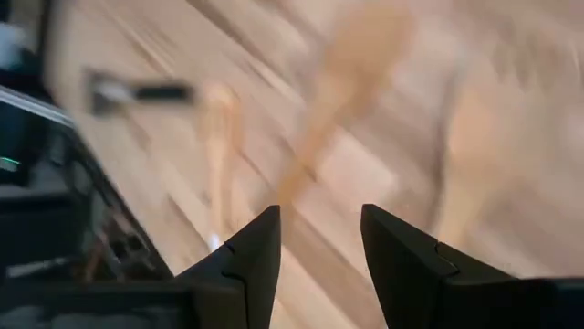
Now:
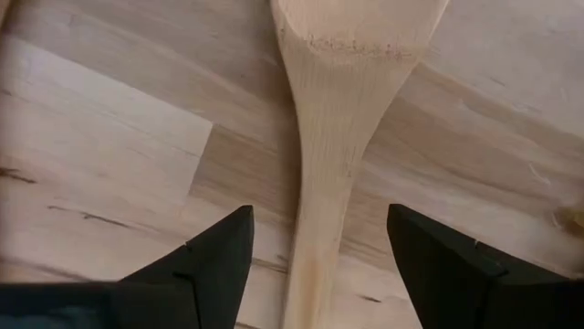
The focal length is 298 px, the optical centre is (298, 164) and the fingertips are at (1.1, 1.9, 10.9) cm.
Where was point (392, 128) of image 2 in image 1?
[494, 210]
